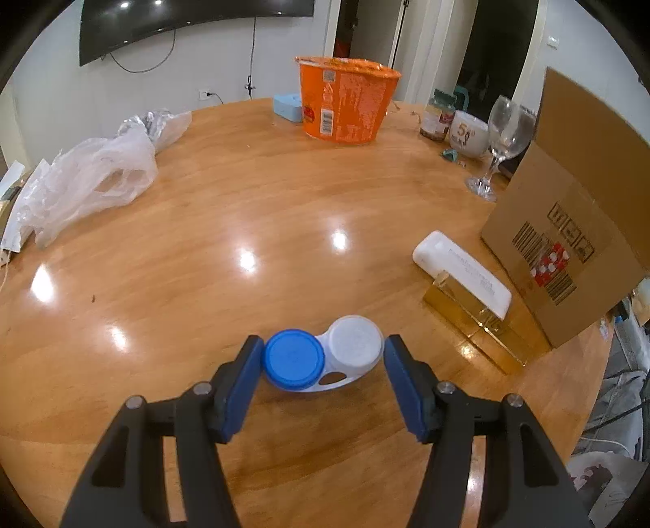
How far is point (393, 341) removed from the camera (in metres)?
0.11

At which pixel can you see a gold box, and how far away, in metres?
(474,325), 0.135 metres

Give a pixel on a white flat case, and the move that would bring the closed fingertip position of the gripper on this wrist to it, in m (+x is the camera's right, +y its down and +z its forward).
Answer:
(462, 272), offset (0.097, -0.036, 0.025)

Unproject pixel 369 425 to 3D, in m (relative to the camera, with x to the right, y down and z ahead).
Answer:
(0.023, 0.077, 0.109)

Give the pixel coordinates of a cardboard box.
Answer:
(568, 228)

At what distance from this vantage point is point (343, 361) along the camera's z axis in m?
0.11

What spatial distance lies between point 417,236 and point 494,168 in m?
0.19

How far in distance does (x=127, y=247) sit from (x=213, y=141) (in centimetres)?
19.2

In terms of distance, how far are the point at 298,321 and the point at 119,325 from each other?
12.2 cm

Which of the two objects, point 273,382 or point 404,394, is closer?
point 404,394

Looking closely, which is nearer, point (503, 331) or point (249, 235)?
point (503, 331)

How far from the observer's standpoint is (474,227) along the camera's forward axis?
220 mm

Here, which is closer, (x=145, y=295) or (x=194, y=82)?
(x=145, y=295)

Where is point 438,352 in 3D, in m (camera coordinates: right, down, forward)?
(0.071, 0.048, 0.138)

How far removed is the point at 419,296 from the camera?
0.16m

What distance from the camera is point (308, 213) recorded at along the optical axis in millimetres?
197

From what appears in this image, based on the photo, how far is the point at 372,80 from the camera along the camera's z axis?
0.21 metres

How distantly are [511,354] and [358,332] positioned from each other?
10.6 centimetres

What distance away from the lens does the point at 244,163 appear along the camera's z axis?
0.781 feet

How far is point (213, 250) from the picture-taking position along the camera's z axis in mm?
165
